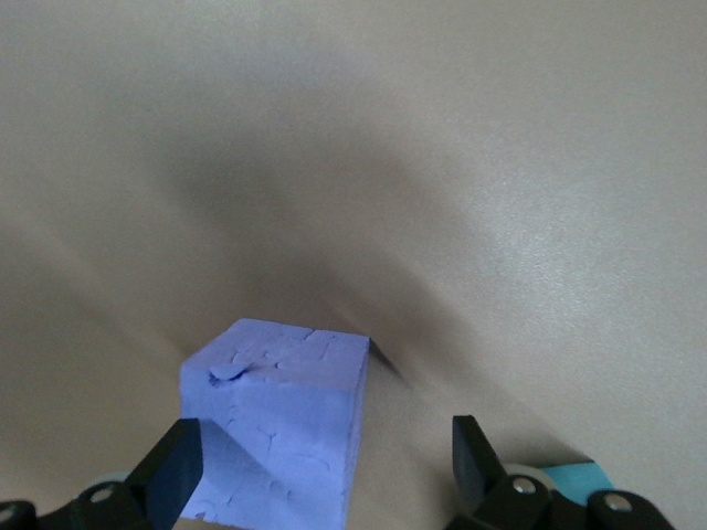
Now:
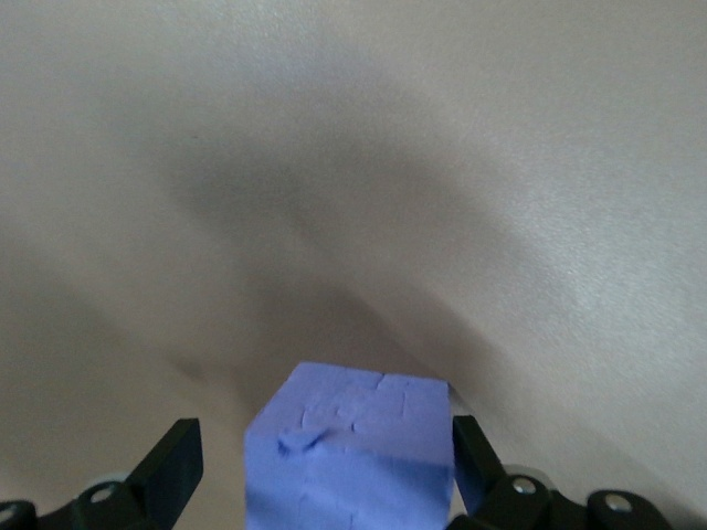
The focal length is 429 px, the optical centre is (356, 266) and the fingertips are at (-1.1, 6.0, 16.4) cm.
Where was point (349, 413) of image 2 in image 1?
[276, 356]
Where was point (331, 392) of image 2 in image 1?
[264, 340]
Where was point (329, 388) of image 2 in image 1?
[263, 337]
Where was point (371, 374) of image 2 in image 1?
[303, 329]
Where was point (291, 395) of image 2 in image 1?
[227, 341]
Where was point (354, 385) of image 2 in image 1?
[285, 336]
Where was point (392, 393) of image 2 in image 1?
[318, 343]
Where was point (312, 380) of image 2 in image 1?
[248, 331]
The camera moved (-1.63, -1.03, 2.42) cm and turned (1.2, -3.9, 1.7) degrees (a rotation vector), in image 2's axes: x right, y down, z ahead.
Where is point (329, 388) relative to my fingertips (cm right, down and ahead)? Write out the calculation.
Same point in image 1: (263, 337)
Lens distortion: small
Without the rotation = (263, 337) rotated by (-1.2, 3.9, -1.7) degrees = (295, 348)
Shift in y = 348 - 388 = -40 px
Pixels from centre = 348 - 266 = 82 px
Depth = (focal length * move down - pixels from centre * move ahead) / shift = (429 * (-1.03) - 82 * 2.42) / (-40) = (-441.87 - 198.44) / (-40) = -640.31 / (-40) = 16.0 cm
Right of the camera = (x - centre x) * depth / focal length = (329 - 356) * 16.0 / 429 = -1.0 cm
Down from the camera = (y - centre y) * depth / focal length = (388 - 266) * 16.0 / 429 = 4.6 cm
Offset = (right, down, depth) - fingertips = (-1.0, 4.6, 16.0) - (-1.1, 6.0, 16.4) = (0.1, -1.4, -0.4) cm
Between the fingers? maybe
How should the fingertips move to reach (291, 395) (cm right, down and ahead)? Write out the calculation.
Same point in image 1: (227, 341)
Lens distortion: small
Without the rotation = (227, 341) rotated by (-1.2, 3.9, -1.7) degrees = (260, 352)
Shift in y = 352 - 395 = -43 px
Pixels from centre = 352 - 266 = 86 px
Depth = (focal length * move down - pixels from centre * move ahead) / shift = (429 * (-1.03) - 86 * 2.42) / (-43) = (-441.87 - 208.12) / (-43) = -649.99 / (-43) = 15.1 cm
Right of the camera = (x - centre x) * depth / focal length = (291 - 356) * 15.1 / 429 = -2.3 cm
Down from the camera = (y - centre y) * depth / focal length = (395 - 266) * 15.1 / 429 = 4.5 cm
Offset = (right, down, depth) - fingertips = (-2.3, 4.5, 15.1) - (-1.1, 6.0, 16.4) = (-1.2, -1.5, -1.3) cm
Between the fingers? maybe
